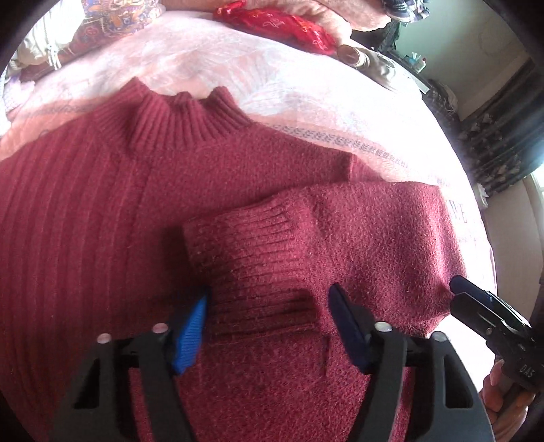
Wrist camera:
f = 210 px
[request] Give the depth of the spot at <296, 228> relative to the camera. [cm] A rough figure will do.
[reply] 12 cm
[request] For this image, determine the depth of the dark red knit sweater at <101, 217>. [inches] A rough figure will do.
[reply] 4 in
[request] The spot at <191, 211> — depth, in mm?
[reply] 119 mm
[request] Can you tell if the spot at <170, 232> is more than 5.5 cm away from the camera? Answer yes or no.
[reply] Yes
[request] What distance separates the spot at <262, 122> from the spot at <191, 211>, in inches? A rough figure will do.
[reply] 4 in
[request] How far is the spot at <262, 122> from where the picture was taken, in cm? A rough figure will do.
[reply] 17 cm
